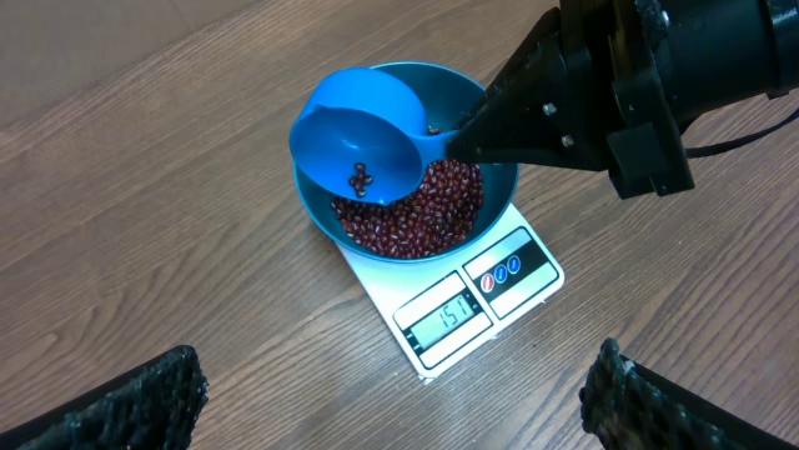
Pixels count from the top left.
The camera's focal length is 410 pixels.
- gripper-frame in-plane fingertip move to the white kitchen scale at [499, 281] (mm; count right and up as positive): [85, -124]
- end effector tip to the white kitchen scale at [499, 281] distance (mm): 268
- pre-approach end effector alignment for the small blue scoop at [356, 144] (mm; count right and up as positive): [-29, 3]
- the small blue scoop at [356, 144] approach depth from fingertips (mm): 192
